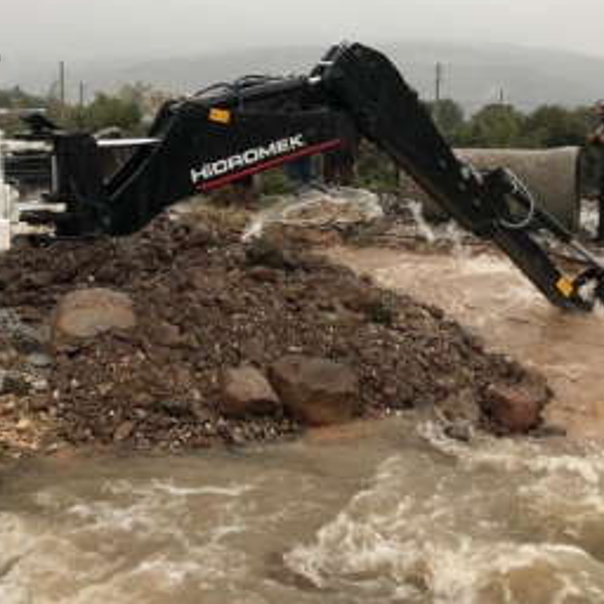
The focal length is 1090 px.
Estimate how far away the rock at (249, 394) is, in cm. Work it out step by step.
Opposite edges: (216, 402), (280, 402)
Real size ≈ 31.3 cm
Size in the image = 280 - 216 = 64 px
Depth = focal length · real size / size in the image = 1090 · 31.3 / 64 = 533.1 cm
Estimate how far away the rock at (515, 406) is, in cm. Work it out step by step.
Opposite edges: (482, 399), (549, 399)
Real size ≈ 34.6 cm
Size in the image = 549 - 482 = 67 px
Depth = focal length · real size / size in the image = 1090 · 34.6 / 67 = 562.9 cm
